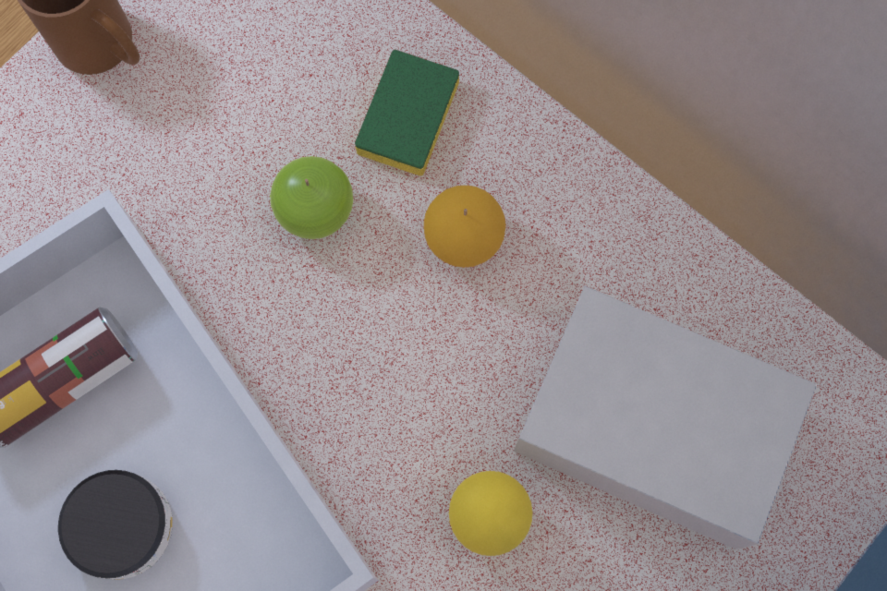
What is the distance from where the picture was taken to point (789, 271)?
3.721 ft

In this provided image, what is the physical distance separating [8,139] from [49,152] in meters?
0.039

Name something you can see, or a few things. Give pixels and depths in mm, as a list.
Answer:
- ball (491, 512): 922 mm
- can (115, 524): 948 mm

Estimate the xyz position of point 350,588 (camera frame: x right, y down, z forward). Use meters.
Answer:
(-0.070, 0.220, 0.899)

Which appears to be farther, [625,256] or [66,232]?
[625,256]

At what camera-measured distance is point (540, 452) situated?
94.6cm

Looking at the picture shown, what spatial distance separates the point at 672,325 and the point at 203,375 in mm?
391

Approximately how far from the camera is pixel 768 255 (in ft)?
3.735

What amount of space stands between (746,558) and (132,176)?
618 millimetres

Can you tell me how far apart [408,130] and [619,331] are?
0.855 ft

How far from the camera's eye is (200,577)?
0.971m

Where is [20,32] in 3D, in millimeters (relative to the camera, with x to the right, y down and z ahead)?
(-713, -443, 2026)

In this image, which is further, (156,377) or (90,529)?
(156,377)

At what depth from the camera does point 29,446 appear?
99.9 centimetres

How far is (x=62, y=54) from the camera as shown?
3.461ft

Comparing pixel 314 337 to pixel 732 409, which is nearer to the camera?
pixel 732 409

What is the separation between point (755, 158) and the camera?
100.7 cm

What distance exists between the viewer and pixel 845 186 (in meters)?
0.939
